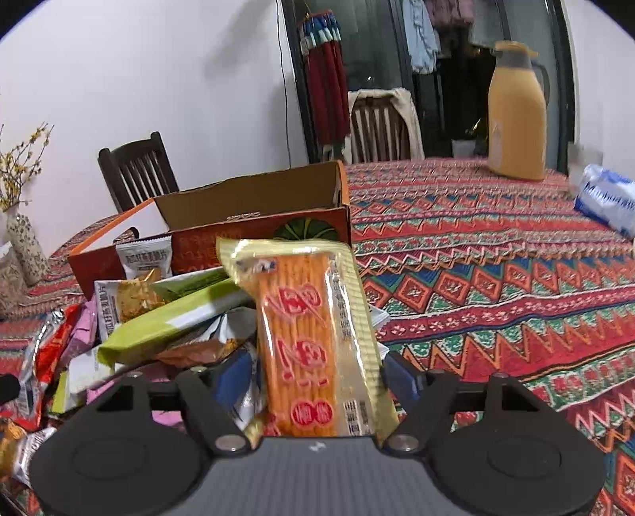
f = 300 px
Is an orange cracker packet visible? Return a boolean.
True
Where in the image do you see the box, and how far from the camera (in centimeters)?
(254,206), 44.4 centimeters
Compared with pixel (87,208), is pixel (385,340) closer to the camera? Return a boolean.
True
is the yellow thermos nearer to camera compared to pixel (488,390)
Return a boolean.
False
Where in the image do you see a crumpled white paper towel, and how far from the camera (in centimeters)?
No crumpled white paper towel in this image
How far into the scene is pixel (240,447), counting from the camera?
5.4 centimeters
